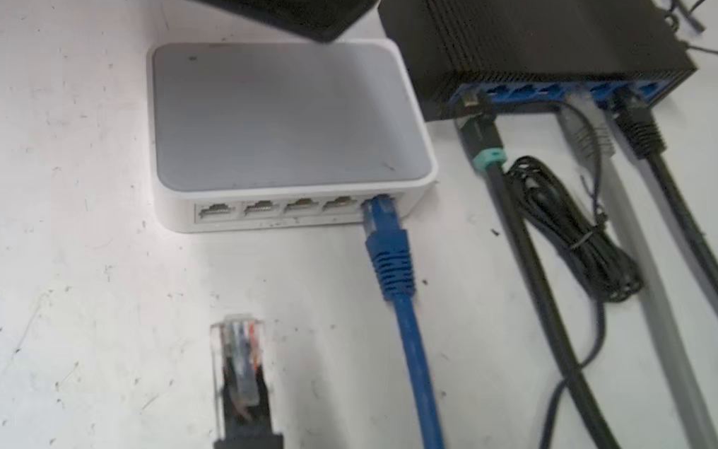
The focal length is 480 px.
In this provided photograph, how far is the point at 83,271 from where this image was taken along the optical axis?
145 mm

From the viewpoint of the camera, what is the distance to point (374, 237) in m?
0.174

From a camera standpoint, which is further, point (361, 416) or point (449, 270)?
point (449, 270)

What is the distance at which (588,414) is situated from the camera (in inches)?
7.38

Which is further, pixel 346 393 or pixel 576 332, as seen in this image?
pixel 576 332

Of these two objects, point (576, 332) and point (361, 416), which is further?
point (576, 332)

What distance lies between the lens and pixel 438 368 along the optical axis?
0.179 metres

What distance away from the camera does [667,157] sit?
11.28 inches

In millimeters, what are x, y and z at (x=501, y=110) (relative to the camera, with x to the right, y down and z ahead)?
(65, -51, 254)

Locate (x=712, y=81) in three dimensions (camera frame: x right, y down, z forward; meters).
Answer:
(0.201, -0.078, 0.338)

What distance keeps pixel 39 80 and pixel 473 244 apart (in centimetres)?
18.9

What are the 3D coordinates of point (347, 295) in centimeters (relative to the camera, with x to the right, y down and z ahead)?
(-0.6, 2.5, 17.9)

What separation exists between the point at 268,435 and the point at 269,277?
86mm

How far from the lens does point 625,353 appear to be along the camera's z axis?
213 millimetres

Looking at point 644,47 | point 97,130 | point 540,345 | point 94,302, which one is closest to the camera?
point 94,302

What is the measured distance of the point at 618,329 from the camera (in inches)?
8.58

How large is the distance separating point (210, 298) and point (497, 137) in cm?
14.0

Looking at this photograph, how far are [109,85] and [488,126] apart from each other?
16.3cm

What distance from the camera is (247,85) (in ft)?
0.584

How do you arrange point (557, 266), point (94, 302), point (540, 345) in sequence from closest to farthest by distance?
point (94, 302) < point (540, 345) < point (557, 266)

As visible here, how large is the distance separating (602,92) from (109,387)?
0.256 m

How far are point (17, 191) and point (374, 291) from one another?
0.135 meters

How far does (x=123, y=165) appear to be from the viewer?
6.63 inches
